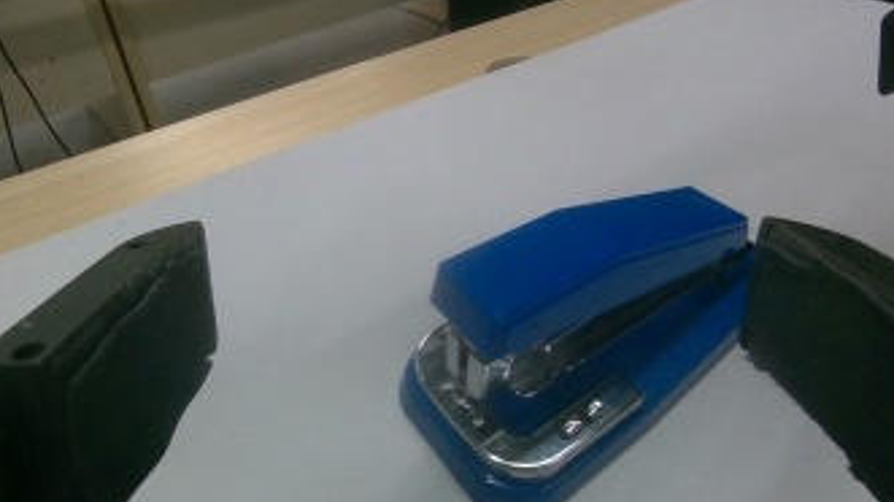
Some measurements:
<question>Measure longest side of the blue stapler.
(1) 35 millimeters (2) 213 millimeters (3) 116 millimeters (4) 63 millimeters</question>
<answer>(3) 116 millimeters</answer>
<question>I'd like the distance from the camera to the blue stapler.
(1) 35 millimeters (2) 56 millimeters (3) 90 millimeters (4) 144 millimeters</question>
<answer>(4) 144 millimeters</answer>
